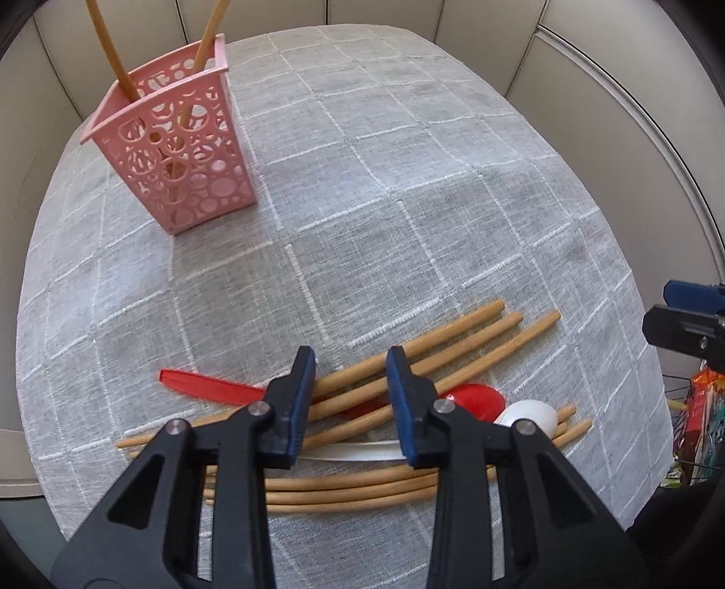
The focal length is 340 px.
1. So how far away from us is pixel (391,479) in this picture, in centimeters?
10.8 cm
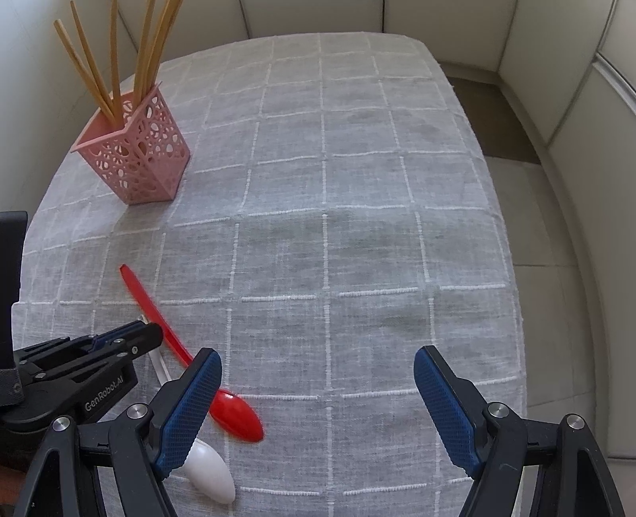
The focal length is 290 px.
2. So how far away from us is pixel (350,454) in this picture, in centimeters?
16.3 cm
